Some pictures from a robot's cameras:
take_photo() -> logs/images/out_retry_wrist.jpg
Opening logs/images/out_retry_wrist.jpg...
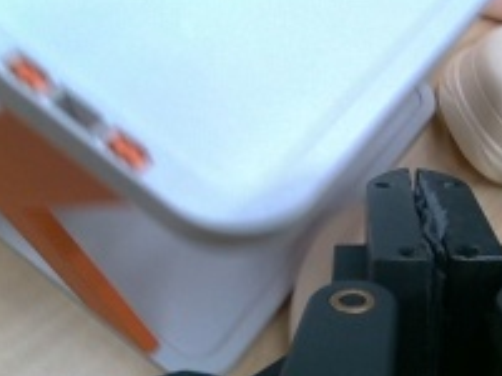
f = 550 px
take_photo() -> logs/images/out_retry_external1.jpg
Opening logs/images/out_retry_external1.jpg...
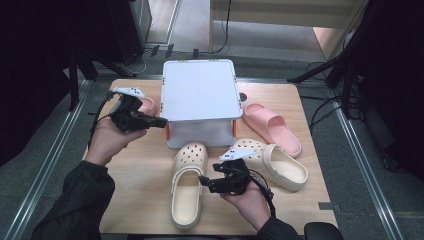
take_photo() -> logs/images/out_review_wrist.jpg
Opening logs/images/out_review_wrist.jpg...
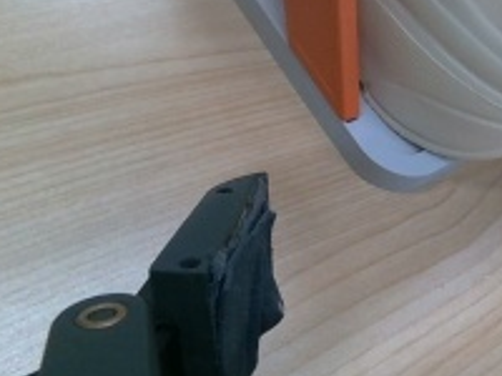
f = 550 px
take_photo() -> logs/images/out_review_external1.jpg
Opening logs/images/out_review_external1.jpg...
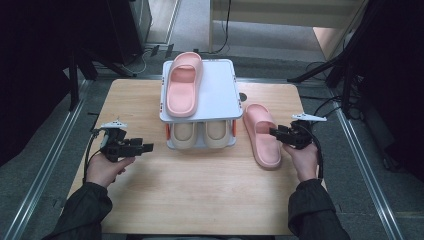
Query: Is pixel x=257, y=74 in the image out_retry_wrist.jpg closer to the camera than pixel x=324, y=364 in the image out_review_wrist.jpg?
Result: yes
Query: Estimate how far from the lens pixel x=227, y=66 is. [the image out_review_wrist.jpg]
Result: about 8.1 inches
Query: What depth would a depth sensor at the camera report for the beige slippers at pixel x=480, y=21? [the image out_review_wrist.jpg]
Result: about 6.0 inches
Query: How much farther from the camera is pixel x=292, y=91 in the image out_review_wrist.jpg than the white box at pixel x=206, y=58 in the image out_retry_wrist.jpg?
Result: 2.8 inches
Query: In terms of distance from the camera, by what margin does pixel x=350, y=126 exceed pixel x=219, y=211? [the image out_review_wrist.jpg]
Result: about 3.8 inches
